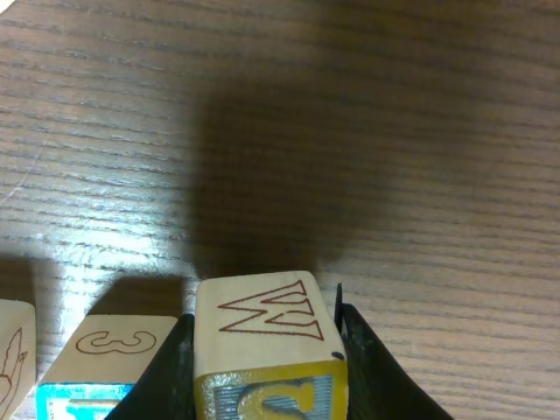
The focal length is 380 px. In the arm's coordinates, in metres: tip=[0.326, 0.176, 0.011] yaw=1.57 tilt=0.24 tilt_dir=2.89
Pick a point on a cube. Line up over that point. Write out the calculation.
Cube: pixel (270, 359)
Spot straight below the gripper: (256, 347)
Offset right in the image ~ 0.002 m
Offset up in the image ~ 0.008 m, after correcting for the viewing angle (in raw pixels, the point is below the landing spot)
Image right, in the arm's axes = (cos(yaw), sin(yaw)) = (cos(1.57), sin(1.57)) = (0.001, 1.000)
Image up, in the arm's axes = (-sin(yaw), cos(yaw)) = (-1.000, 0.001)
Move = offset right * image right + offset up * image up = 0.002 * (0.001, 1.000) + 0.008 * (-1.000, 0.001) = (-0.008, 0.002) m
New position = tip + move = (0.326, 0.176) + (-0.008, 0.002) = (0.318, 0.178) m
Distance to move = sqrt((-0.008)**2 + 0.002**2) = 0.008 m
Lined up already (within 0.02 m)? 0.008 < 0.02, so yes
